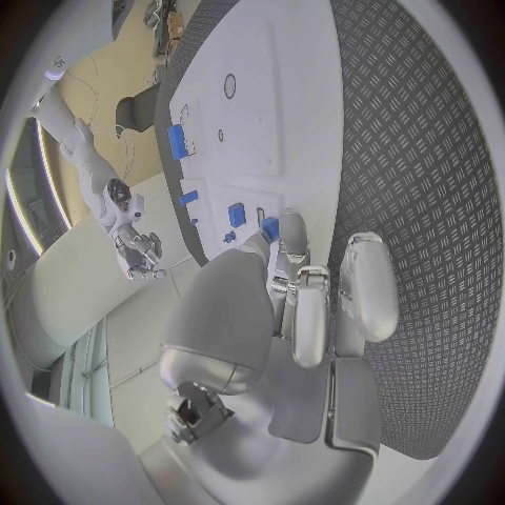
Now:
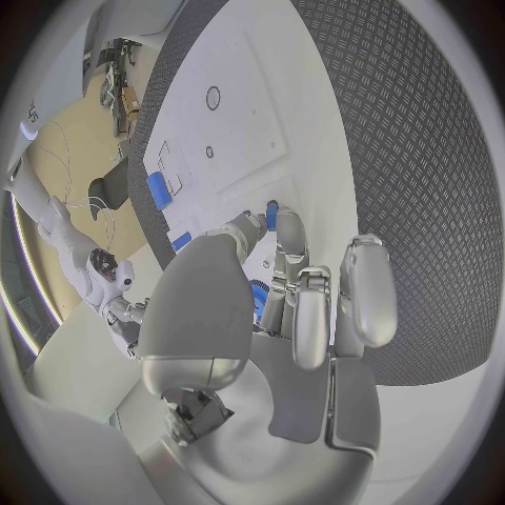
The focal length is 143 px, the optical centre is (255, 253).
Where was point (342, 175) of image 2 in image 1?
[324, 219]
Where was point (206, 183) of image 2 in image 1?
[216, 160]
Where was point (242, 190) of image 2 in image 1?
[241, 184]
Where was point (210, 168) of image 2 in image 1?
[220, 150]
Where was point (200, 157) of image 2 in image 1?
[213, 134]
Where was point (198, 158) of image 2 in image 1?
[211, 134]
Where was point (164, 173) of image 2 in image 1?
[184, 129]
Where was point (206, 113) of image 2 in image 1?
[223, 97]
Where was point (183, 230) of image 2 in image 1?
[193, 187]
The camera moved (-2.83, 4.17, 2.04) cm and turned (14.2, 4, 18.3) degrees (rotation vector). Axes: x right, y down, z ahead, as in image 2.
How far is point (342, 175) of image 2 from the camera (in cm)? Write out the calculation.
Match in image 1: (324, 219)
Lens distortion: too large to triangulate
Depth ≈ 10.0 cm
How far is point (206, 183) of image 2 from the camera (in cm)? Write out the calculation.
Match in image 1: (216, 160)
Lens distortion: too large to triangulate
Depth ≈ 18.3 cm
